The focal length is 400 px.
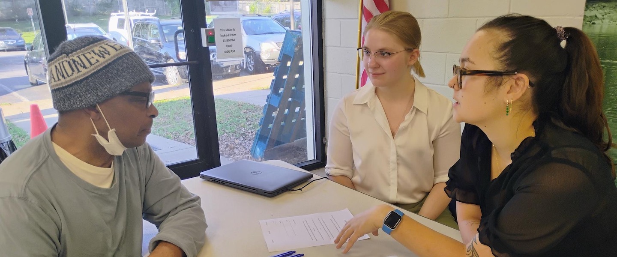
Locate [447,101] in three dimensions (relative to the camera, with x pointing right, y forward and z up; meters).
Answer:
(0.56, 1.64, 0.11)

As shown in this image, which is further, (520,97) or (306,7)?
(306,7)

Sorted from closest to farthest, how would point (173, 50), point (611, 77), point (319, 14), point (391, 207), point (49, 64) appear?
point (49, 64)
point (391, 207)
point (611, 77)
point (173, 50)
point (319, 14)

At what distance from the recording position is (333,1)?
2877mm

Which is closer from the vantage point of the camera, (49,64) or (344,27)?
(49,64)

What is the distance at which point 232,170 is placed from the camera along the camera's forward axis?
159cm

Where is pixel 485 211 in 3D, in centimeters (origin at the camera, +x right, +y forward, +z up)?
(50, 114, -23)

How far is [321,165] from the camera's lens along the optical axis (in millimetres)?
3297

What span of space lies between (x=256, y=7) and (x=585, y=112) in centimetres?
224

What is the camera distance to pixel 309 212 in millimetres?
1307

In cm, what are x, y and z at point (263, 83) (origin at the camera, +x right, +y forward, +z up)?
(-33, 303, 33)

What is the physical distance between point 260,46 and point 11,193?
2.18 meters

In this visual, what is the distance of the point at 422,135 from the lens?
160cm

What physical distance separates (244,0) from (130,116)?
190 cm

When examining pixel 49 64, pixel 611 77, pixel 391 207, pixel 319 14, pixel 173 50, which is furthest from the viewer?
pixel 319 14

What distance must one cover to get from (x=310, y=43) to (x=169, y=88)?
3.67ft

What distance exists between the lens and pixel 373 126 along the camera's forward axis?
5.46 ft

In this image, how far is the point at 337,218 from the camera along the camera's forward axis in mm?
1254

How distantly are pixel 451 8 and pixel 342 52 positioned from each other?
86 centimetres

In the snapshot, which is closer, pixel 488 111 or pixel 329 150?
pixel 488 111

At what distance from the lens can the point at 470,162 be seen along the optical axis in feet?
3.92

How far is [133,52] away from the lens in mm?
1045

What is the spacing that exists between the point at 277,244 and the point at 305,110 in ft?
7.21
